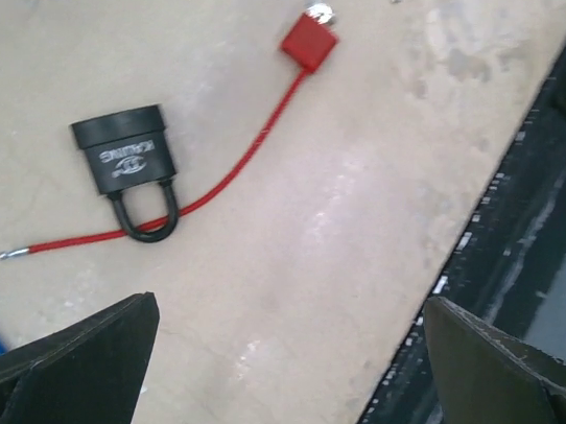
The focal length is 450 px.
Suppose I mirror this picture across its vertical axis. Would the lock then appear on the right or left?
a: left
b: right
b
Trading the positions of the lock and the small key near [320, 12], which of them, the lock or the small key near [320, 12], moves to the right?
a: the lock
b: the small key
a
Which is nearer to bumping into the top border of the picture: the small key near [320, 12] or the lock?
a: the lock
b: the small key
b
